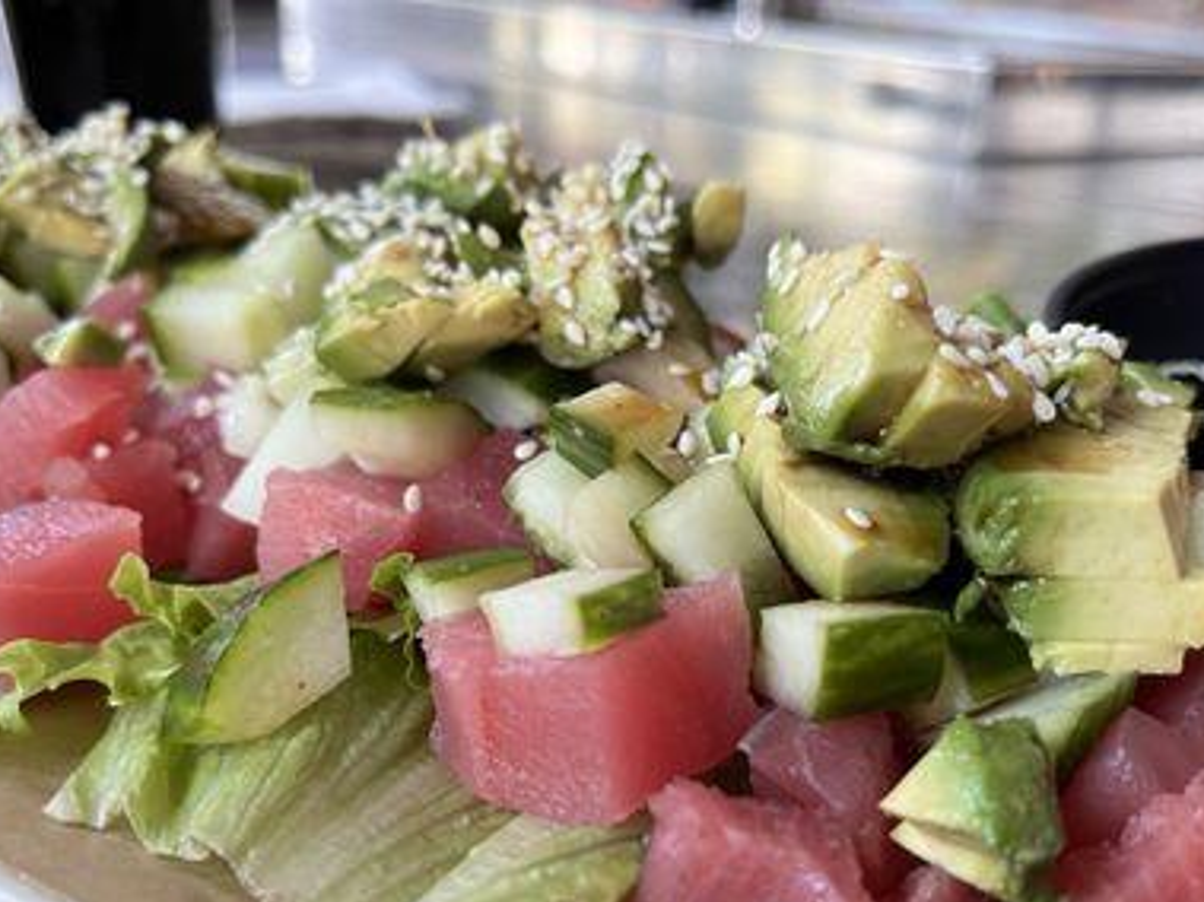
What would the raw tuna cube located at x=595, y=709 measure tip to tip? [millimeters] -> 29 mm
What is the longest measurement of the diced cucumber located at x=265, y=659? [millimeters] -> 21 mm
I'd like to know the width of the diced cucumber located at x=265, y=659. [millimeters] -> 11 mm
